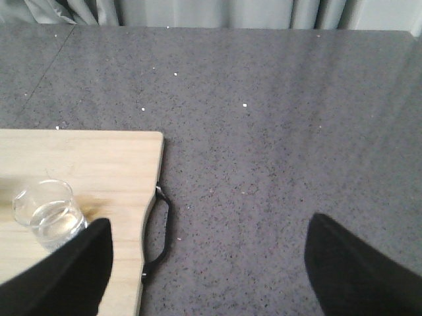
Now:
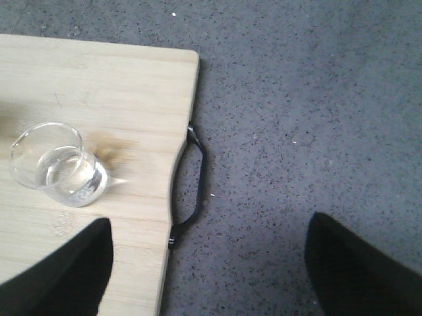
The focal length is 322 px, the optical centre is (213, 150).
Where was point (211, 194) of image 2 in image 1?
[178, 238]
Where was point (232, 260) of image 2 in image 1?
[197, 289]
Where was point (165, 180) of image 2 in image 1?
[138, 226]
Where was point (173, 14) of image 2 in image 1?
[143, 109]
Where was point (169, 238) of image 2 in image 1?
[142, 273]
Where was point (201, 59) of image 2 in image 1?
[165, 138]
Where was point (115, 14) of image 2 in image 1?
[96, 111]
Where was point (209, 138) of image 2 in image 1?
[174, 194]
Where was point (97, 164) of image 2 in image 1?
[81, 215]
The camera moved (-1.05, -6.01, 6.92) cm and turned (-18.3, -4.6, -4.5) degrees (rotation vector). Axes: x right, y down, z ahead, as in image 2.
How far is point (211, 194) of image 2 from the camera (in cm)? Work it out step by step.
In image 1: (178, 238)
Lens distortion: small
Corrected for the turn = (178, 238) rotated by (18.3, 4.6, 4.5) degrees = (202, 131)
Shift in y = 131 - 194 = -63 px
Pixels from centre = 131 - 150 = -19 px
Depth = (focal length * move down - pixels from centre * move ahead) / shift = (322 * (-6.01) - (-19) * 6.92) / (-63) = (-1935.22 - (-131.48)) / (-63) = -1803.74 / (-63) = 28.6 cm
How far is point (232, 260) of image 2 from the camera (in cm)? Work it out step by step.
In image 1: (197, 289)
Lens distortion: small
Corrected for the turn = (197, 289) rotated by (18.3, 4.6, 4.5) degrees = (217, 178)
Shift in y = 178 - 260 = -82 px
Pixels from centre = 178 - 150 = 28 px
Depth = (focal length * move down - pixels from centre * move ahead) / shift = (322 * (-6.01) - 28 * 6.92) / (-82) = (-1935.22 - 193.76) / (-82) = -2128.98 / (-82) = 26.0 cm
